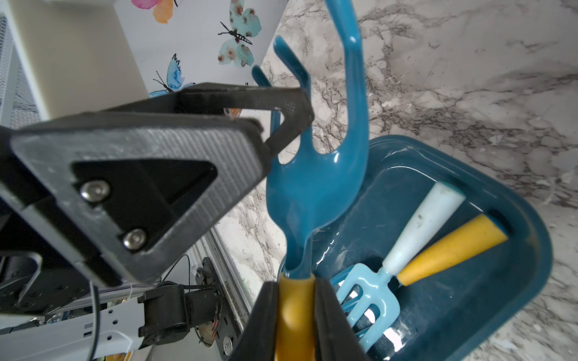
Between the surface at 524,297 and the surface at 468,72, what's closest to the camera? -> the surface at 524,297
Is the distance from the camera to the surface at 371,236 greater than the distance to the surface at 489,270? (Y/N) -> Y
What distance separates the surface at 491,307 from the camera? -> roughly 15.3 cm
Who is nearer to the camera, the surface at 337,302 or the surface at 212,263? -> the surface at 337,302
